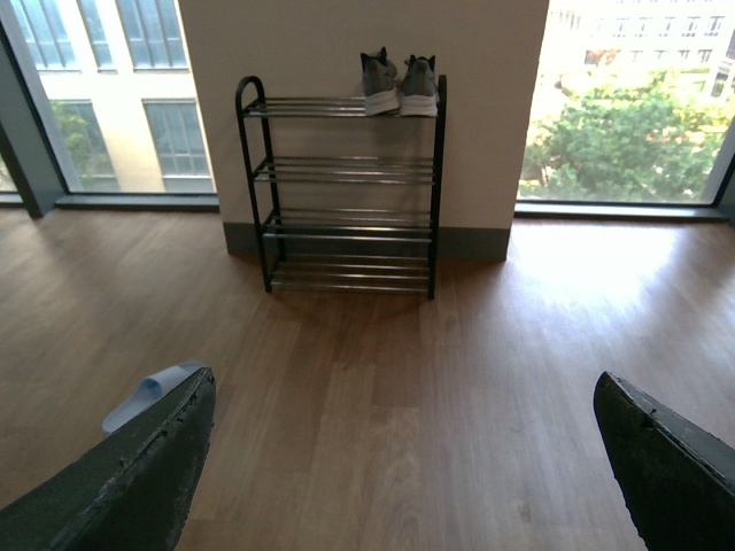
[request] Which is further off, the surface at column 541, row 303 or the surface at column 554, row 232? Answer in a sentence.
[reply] That would be the surface at column 554, row 232.
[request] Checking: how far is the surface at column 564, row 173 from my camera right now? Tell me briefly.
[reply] Somewhere near 1734 millimetres.
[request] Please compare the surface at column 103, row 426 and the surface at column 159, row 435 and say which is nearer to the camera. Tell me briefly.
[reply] Looks like the surface at column 159, row 435.
